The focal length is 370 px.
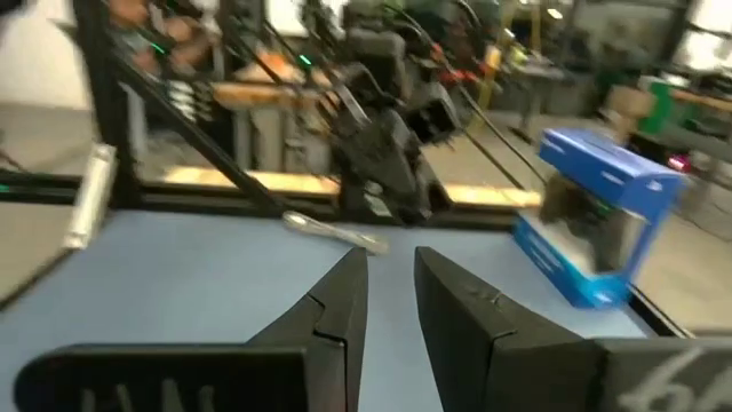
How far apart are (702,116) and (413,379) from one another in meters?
3.927

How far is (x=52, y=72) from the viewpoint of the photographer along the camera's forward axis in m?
2.905

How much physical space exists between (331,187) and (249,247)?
20.0 centimetres

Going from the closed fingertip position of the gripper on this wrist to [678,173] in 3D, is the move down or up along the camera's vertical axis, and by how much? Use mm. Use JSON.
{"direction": "up", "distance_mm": 52}

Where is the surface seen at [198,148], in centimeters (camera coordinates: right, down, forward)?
(-24.4, -8.4, 55.0)

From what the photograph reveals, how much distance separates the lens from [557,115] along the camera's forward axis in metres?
4.463

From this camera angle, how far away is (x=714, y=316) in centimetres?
176.0

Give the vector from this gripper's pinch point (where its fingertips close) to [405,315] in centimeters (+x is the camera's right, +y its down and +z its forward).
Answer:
(3.8, 10.9, 31.9)

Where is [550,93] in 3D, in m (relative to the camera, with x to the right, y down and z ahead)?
(2.195, -1.305, 4.338)

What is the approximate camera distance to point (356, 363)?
7.2 cm

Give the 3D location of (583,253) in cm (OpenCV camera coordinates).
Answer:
(28.4, 6.3, 47.6)

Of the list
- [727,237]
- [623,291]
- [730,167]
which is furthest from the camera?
[730,167]

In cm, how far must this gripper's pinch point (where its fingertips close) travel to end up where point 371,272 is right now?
39.1

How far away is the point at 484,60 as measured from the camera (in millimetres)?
3536

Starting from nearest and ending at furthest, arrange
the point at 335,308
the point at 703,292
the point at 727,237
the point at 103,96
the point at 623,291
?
the point at 335,308, the point at 623,291, the point at 103,96, the point at 703,292, the point at 727,237

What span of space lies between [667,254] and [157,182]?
274.2 cm

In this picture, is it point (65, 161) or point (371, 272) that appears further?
point (65, 161)

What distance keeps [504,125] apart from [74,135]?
4.054m

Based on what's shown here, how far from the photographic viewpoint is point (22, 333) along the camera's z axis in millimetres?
358

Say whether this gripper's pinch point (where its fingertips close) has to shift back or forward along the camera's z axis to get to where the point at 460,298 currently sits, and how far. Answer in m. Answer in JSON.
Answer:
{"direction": "back", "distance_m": 0.035}

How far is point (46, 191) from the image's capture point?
0.583 meters

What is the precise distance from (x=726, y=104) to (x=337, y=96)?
11.472ft

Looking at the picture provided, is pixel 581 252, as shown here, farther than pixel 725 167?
No

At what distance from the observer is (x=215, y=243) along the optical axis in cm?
52.2

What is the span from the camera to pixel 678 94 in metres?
3.030

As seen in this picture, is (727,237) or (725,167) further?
(725,167)

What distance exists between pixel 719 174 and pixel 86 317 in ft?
13.274
